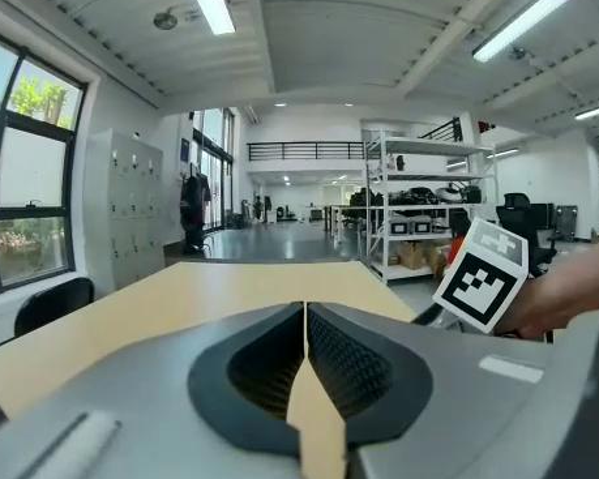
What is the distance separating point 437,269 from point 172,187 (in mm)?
4022

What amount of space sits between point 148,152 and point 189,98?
1.101 meters

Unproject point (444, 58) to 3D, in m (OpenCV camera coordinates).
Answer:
(1.698, -2.034, 1.360)

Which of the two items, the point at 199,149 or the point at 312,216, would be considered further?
the point at 312,216

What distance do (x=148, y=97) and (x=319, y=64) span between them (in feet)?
7.549

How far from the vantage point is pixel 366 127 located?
420.7cm

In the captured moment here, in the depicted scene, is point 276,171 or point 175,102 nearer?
point 175,102

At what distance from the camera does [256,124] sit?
13.878 ft

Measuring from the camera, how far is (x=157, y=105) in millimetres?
2054

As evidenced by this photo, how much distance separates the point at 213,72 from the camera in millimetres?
1808

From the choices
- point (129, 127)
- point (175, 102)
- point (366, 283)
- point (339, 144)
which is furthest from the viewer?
point (339, 144)

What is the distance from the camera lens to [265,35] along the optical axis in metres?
1.188

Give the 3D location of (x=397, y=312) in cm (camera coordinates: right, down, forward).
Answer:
(26.0, 20.3, 49.4)

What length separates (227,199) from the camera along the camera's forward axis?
4521 mm

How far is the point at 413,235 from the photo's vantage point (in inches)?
85.42

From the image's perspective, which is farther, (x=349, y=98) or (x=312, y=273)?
(x=349, y=98)

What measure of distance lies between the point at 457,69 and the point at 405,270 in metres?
2.715

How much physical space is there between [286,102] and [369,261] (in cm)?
252.4

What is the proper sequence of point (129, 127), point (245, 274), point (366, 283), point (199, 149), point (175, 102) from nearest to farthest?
1. point (366, 283)
2. point (245, 274)
3. point (129, 127)
4. point (175, 102)
5. point (199, 149)

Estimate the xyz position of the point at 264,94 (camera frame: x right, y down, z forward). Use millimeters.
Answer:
(-484, -1889, 2150)

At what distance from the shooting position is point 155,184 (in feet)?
6.581

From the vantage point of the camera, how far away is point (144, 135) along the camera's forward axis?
203.5cm

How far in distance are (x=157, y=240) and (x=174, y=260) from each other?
588 mm
